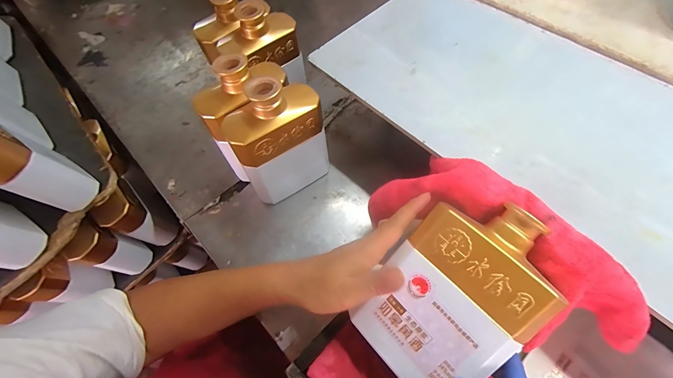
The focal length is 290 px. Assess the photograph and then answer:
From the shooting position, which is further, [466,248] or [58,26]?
[58,26]

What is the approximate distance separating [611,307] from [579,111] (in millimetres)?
308

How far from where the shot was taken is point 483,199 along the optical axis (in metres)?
0.247

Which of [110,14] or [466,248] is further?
[110,14]

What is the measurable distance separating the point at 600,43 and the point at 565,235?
0.885ft

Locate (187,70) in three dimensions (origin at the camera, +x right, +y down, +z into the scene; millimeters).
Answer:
(-281, -223, 548)

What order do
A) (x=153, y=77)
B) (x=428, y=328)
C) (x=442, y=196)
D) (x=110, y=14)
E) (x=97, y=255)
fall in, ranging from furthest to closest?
(x=110, y=14) → (x=153, y=77) → (x=97, y=255) → (x=442, y=196) → (x=428, y=328)

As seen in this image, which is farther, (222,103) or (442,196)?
(222,103)

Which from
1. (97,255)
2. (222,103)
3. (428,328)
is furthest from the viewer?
(97,255)

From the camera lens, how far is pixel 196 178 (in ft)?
1.446

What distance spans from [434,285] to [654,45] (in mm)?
386

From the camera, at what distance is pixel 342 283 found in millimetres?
236

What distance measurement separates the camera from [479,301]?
21.7 centimetres

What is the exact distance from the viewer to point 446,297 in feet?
0.749

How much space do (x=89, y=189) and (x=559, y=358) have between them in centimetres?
61.1

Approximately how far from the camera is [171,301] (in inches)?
11.05

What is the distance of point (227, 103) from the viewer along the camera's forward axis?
328 mm

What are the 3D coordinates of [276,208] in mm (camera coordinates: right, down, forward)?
(-85, 28, 410)

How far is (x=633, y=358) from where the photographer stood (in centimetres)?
30.4

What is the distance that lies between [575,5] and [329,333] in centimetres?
50.1

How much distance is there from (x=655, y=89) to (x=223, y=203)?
603mm

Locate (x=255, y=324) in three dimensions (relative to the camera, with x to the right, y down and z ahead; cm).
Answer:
(-12.5, 21.0, 44.9)

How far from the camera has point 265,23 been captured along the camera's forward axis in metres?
0.369
